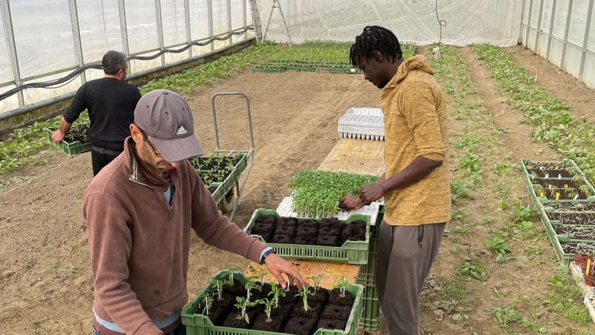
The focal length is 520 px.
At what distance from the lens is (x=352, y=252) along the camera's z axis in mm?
3322

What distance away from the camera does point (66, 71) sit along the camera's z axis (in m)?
11.4

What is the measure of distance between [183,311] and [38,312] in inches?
104

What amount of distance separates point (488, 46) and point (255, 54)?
380 inches

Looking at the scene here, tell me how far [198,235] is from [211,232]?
11cm

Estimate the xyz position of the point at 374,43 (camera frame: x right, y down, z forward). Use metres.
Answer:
(0.42, -0.67, 2.81)

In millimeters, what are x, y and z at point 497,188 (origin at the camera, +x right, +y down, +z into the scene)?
(2693, 282, 7007)

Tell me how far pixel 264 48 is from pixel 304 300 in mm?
19380

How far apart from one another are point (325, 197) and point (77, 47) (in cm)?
957

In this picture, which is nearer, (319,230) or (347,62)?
(319,230)

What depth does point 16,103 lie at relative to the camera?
10.0 metres

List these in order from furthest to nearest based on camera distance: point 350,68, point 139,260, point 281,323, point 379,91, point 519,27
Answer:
1. point 519,27
2. point 350,68
3. point 379,91
4. point 281,323
5. point 139,260

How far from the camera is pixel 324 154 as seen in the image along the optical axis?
8.63 metres

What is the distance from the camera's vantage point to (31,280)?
16.1ft

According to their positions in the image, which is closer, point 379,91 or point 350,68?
point 379,91

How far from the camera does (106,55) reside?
17.0ft

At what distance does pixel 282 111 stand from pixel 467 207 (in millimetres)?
5795

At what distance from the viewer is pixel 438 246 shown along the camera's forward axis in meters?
3.13

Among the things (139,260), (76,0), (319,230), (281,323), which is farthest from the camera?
(76,0)

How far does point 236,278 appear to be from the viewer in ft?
9.52

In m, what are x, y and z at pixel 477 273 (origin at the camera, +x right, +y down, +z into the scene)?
(1.74, 1.03, 5.05)

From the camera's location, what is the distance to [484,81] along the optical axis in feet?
47.3
